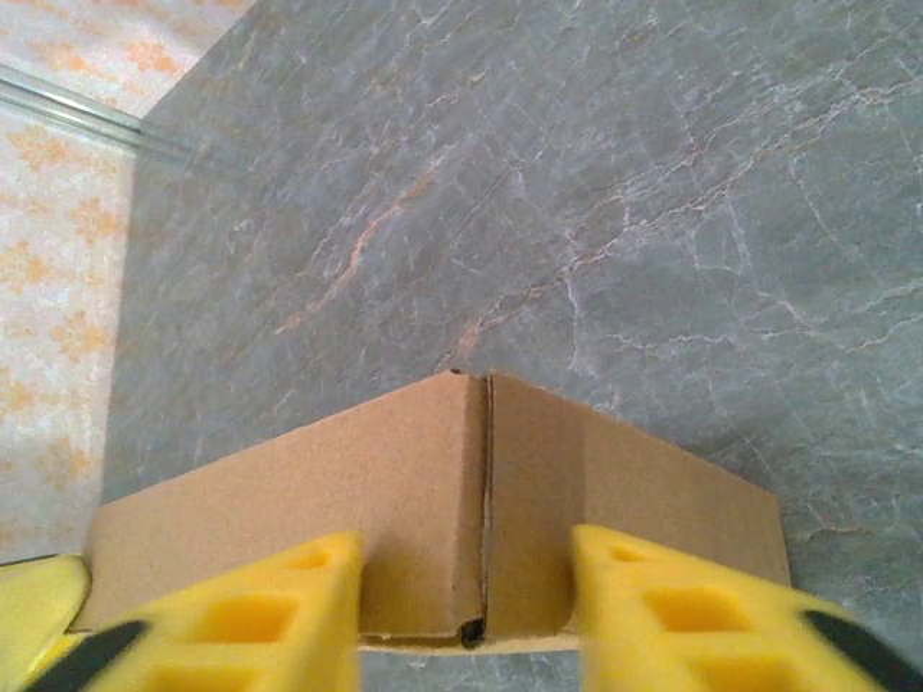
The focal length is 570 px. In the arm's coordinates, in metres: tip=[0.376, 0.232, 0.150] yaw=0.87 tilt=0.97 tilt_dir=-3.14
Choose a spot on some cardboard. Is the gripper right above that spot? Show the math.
Cardboard: pixel (466, 476)
Spot straight below the gripper: (469, 553)
Error right in the picture ≈ 0.006 m
Error up in the picture ≈ 0.013 m
Picture right, in the arm's axes = (cos(yaw), sin(yaw)) = (cos(0.87), sin(0.87)) = (0.645, 0.764)
Picture up, in the arm's axes = (-sin(yaw), cos(yaw)) = (-0.764, 0.645)
Move = error right · picture right + error up · picture up = 0.006 · (0.645, 0.764) + 0.013 · (-0.764, 0.645) = (-0.006, 0.013) m
Target = tip + move = (0.376, 0.232) + (-0.006, 0.013) = (0.370, 0.245) m
Distance to move = √((-0.006)² + 0.013²) = 0.014 m
Lined up (within 0.02 m)? 0.014 < 0.02, so yes
